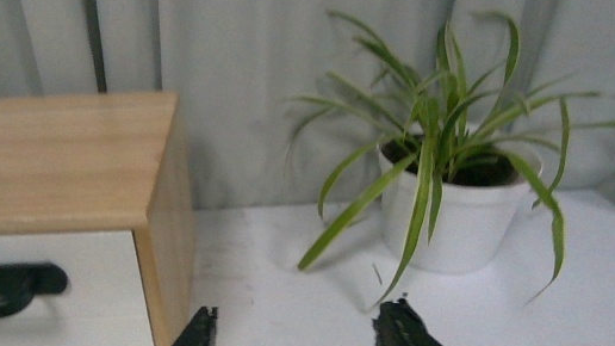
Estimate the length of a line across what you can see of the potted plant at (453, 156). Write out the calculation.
Actual size ≈ 27.2 cm
Opposite edges: (453, 271), (455, 38)
Apparent size = sqrt((455 - 453)^2 + (271 - 38)^2) = 233 px
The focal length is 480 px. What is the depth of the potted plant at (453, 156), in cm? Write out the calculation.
Distance from the camera = focal length * actual size / apparent size = 480 * 27.2 / 233 = 56.0 cm
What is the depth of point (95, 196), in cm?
33.3
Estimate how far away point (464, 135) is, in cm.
54.1
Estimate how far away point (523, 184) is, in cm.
48.6
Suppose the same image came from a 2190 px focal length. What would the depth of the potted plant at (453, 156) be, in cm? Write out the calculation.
Distance from the camera = focal length * actual size / apparent size = 2190 * 27.2 / 233 = 255.7 cm
